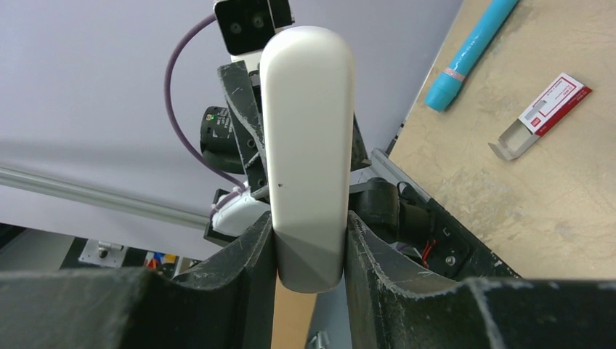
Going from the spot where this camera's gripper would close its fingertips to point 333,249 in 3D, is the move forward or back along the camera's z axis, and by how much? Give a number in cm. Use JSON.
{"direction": "back", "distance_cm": 2.9}

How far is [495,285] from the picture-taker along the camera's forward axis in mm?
32

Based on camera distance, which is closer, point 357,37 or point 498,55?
point 498,55

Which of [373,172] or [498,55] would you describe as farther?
[373,172]

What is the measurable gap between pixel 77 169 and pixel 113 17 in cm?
32.4

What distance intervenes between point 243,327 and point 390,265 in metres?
0.039

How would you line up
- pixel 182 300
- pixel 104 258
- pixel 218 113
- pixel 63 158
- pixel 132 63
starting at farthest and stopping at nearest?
1. pixel 104 258
2. pixel 63 158
3. pixel 132 63
4. pixel 218 113
5. pixel 182 300

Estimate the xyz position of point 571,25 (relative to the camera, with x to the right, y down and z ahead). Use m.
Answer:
(0.321, -0.192, 0.389)

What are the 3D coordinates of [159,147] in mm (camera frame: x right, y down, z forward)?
(-332, -68, 676)

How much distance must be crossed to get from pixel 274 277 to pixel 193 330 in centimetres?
6.8

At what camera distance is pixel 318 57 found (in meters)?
0.084

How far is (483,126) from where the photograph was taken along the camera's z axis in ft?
1.565

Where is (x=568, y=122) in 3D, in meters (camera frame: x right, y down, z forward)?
(0.293, -0.065, 0.359)

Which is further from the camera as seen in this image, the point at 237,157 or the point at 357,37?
the point at 357,37

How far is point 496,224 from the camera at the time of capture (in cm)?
41.1

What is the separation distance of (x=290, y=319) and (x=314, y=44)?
781 mm

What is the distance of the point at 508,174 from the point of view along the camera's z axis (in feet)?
1.364

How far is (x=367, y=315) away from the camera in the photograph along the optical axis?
0.083 meters

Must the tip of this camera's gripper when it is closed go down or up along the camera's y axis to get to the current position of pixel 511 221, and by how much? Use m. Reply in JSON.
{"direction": "down", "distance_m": 0.027}

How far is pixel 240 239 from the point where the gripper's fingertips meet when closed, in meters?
0.050

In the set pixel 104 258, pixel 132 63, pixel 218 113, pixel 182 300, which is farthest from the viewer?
pixel 104 258

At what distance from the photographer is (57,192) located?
2.148ft

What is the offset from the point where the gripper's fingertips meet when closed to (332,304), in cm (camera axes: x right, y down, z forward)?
(4.5, 26.8, 59.2)

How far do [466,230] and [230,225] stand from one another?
1.142ft

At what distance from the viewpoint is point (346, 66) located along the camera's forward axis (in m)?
0.086

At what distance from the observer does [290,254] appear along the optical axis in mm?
121

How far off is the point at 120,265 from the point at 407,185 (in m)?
0.957
